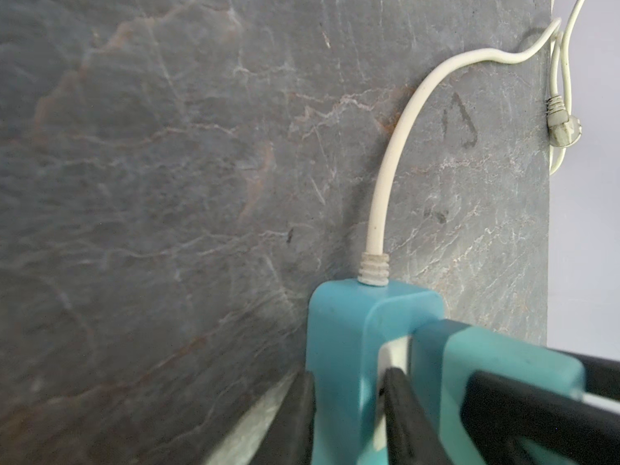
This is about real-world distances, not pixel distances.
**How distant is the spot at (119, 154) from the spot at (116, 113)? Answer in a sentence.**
In the real scene, the spot at (116, 113) and the spot at (119, 154) are separated by 0.9 centimeters, point to point.

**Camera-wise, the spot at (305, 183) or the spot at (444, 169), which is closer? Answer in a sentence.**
Comparing how far the spot at (305, 183) and the spot at (444, 169) are from the camera, the nearer is the spot at (305, 183).

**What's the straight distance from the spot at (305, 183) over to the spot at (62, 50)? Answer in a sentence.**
Taking depth into account, the spot at (305, 183) and the spot at (62, 50) are 7.0 centimeters apart.

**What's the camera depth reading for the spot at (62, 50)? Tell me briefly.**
The depth of the spot at (62, 50) is 7.0 centimeters.

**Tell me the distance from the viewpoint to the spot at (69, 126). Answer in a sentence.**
The camera is separated from the spot at (69, 126) by 7.1 centimeters.

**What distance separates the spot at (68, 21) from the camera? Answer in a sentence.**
The range from the camera to the spot at (68, 21) is 7.0 centimeters.

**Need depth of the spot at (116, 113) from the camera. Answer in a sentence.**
The range from the camera to the spot at (116, 113) is 7.6 centimeters.

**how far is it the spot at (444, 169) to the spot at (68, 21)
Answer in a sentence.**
The actual distance between the spot at (444, 169) and the spot at (68, 21) is close to 17.0 centimeters.

